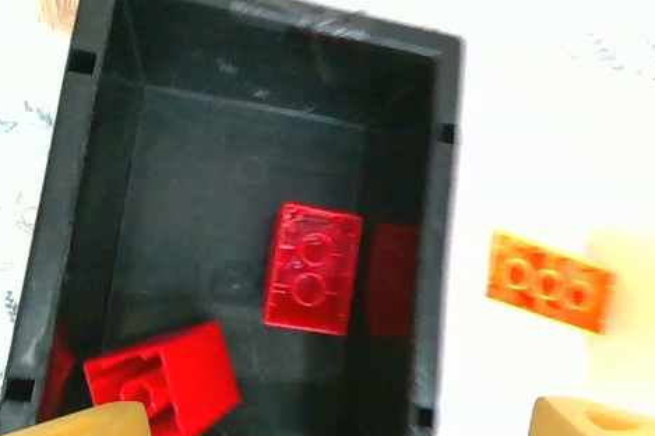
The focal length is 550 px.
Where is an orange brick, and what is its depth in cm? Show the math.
Location: (550, 284)
Edge pixels: (489, 262), (609, 303)
Size in pixels = √((609 - 489)² + (303 - 262)²) = 127 px
Real size ≈ 6.1 cm
Distance from the camera = focal length × real size / size in pixels = 550 × 6.1 / 127 = 26.4 cm
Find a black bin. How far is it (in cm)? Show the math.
Location: (60, 210)
Edge pixels: (35, 227), (444, 305)
Size in pixels = √((444 - 35)² + (305 - 227)²) = 416 px
Real size ≈ 11.9 cm
Distance from the camera = focal length × real size / size in pixels = 550 × 11.9 / 416 = 15.7 cm
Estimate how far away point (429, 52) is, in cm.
17.9
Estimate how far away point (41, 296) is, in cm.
14.2
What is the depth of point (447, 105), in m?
0.18
